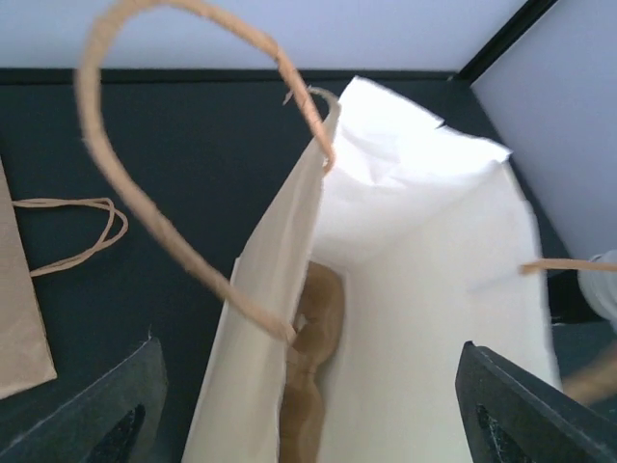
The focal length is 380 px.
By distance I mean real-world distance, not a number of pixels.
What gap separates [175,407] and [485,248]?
0.954ft

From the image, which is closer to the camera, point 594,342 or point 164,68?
point 164,68

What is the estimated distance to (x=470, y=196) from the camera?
0.824 feet

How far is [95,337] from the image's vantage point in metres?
0.334

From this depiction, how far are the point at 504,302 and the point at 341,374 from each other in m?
0.180

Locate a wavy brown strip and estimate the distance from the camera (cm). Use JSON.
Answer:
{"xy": [313, 367], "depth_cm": 36.9}

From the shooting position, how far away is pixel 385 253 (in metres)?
0.331

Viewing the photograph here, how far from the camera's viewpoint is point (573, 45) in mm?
641

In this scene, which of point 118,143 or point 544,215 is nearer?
point 118,143

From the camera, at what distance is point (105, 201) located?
0.382m

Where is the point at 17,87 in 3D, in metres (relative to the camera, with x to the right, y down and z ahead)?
(-0.311, -0.157, 0.399)

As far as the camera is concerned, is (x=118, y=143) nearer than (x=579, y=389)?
Yes

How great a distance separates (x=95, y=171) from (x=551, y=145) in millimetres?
749

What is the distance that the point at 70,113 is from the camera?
1.345 feet

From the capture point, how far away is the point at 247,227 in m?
0.435

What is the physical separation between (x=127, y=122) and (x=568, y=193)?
0.735 m

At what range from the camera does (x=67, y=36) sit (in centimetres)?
41.4

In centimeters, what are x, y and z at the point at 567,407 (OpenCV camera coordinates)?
(4.2, 2.8, 6.1)
